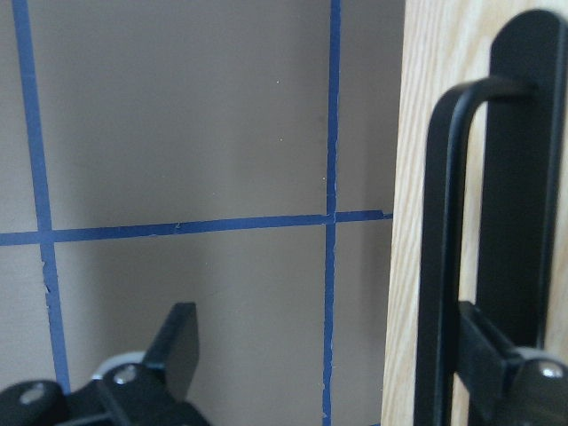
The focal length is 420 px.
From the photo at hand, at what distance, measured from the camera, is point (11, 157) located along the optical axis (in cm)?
31.0

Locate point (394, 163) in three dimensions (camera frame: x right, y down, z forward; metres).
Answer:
(0.099, -0.046, 0.400)

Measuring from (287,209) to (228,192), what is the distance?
0.056 meters

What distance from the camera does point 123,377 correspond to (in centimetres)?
9.7

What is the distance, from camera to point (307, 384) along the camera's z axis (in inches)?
16.56

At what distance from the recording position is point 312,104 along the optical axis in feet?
1.205

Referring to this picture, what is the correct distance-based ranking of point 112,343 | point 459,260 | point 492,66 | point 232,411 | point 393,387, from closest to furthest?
point 459,260 → point 492,66 → point 393,387 → point 112,343 → point 232,411

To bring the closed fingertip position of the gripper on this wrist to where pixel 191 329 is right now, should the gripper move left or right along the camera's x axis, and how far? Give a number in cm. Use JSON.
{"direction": "left", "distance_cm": 4.4}

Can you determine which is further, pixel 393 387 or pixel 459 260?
pixel 393 387

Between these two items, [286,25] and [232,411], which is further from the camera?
[232,411]

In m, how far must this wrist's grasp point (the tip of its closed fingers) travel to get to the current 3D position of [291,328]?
0.256

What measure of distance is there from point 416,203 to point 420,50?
0.074m

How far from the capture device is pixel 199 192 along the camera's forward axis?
1.162 feet

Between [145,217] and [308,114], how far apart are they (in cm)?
16.5

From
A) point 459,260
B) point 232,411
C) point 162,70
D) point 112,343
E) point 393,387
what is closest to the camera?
point 459,260

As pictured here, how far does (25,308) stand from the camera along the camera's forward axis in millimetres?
333

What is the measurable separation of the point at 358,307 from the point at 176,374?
0.323 meters

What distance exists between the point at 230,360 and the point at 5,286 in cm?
19.8

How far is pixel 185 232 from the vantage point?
1.174 feet

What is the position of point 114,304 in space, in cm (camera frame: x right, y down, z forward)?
(-15.0, 7.9, 35.2)

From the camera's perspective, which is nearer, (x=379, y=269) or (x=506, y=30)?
(x=506, y=30)

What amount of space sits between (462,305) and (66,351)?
0.336 meters

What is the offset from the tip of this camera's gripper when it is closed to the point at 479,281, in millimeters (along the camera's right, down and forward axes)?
(61, -12, 1)

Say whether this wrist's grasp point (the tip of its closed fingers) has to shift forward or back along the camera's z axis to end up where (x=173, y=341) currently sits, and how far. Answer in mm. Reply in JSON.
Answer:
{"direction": "back", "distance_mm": 42}

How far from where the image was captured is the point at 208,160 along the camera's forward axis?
351mm

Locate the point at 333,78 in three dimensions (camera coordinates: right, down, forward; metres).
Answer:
(0.037, -0.118, 0.368)

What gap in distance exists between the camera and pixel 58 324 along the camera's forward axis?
0.342 metres
